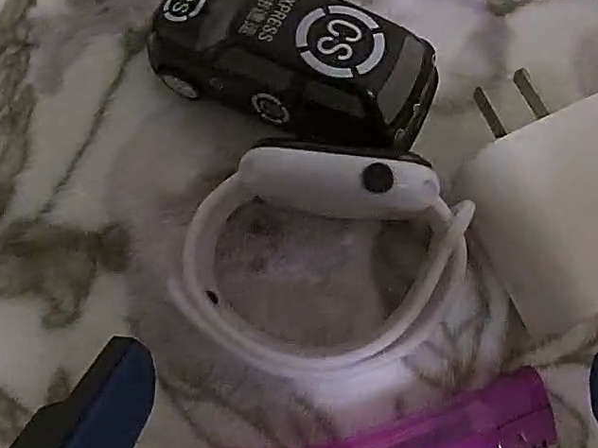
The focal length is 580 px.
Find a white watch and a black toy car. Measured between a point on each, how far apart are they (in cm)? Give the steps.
White watch: pixel (284, 173), depth ≈ 11.0 cm
Black toy car: pixel (278, 49), depth ≈ 12.1 cm
Difference across the image ≈ 2.7 cm
Depth difference = 12.1 - 11.0 = 1.1 cm
Distance = √(difference across the image² + depth difference²) = √(2.7² + 1.1²) = 2.9 cm
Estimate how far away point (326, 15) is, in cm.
12.3
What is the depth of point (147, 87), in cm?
14.4
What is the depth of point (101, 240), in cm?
13.2
